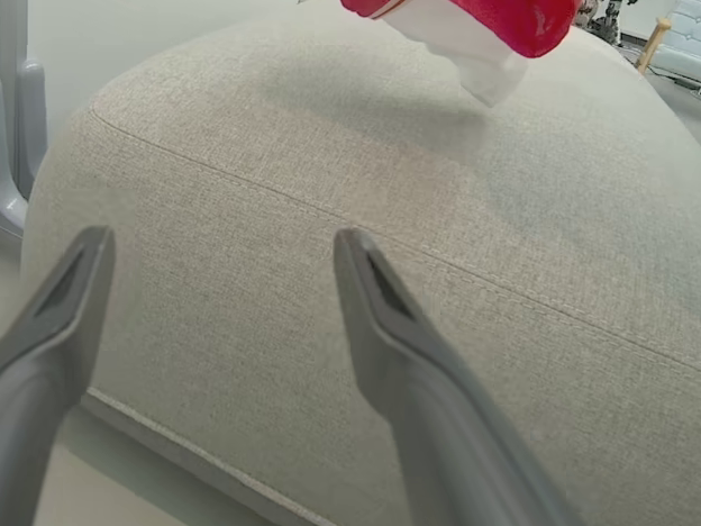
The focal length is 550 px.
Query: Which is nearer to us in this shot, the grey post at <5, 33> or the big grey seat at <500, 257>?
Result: big grey seat
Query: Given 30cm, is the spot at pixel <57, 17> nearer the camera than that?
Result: No.
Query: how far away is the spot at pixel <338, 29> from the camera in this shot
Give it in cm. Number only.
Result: 54.0
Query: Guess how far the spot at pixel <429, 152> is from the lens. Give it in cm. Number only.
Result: 37.4
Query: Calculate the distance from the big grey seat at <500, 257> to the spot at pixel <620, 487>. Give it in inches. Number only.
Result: 5.2
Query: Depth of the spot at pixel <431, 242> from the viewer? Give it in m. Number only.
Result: 0.329
